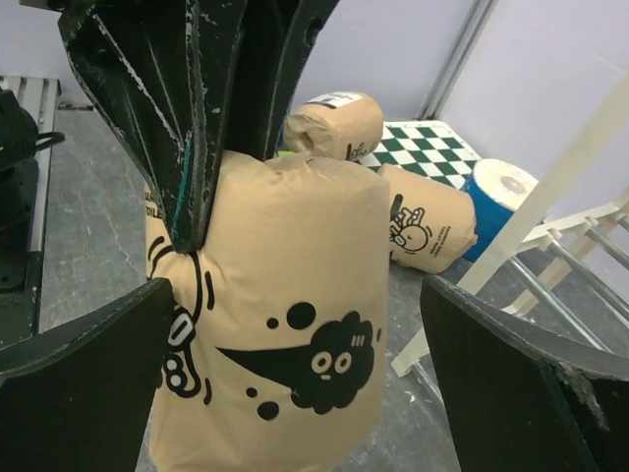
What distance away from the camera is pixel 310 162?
0.463 feet

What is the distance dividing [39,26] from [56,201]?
0.30 metres

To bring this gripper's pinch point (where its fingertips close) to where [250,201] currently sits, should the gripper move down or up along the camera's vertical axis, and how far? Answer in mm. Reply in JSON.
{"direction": "up", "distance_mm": 28}

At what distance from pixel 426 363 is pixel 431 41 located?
642 mm

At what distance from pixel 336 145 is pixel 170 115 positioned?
469mm

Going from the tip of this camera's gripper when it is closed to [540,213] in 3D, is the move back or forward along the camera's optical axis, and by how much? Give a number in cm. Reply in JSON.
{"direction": "forward", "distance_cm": 13.0}

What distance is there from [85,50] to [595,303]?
0.68 meters

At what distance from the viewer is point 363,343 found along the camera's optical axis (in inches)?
5.99

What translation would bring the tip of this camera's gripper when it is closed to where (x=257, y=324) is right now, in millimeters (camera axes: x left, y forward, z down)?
(12, -16, 10)

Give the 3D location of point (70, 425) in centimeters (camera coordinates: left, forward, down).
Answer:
(4.8, 8.0, 3.7)

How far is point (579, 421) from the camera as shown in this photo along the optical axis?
0.07 meters

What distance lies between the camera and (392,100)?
2.948ft

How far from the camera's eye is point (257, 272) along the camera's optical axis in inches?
5.15

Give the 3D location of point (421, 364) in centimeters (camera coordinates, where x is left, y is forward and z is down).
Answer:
(-11.3, 45.2, 13.6)

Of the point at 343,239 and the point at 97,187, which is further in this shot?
the point at 97,187

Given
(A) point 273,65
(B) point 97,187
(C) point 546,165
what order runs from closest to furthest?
(A) point 273,65 → (B) point 97,187 → (C) point 546,165

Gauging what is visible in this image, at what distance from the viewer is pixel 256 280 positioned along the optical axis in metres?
0.13

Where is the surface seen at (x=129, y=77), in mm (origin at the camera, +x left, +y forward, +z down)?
(61, 136, -52)

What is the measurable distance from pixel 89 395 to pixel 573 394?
0.09m

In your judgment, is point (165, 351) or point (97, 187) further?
point (97, 187)

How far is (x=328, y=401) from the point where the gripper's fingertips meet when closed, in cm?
4.3

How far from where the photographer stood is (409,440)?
15.46 inches

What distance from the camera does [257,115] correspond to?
0.14 m

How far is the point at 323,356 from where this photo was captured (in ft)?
0.47

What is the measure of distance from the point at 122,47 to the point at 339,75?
0.73m

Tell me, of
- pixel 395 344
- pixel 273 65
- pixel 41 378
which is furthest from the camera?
pixel 395 344

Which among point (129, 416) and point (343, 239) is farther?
point (343, 239)
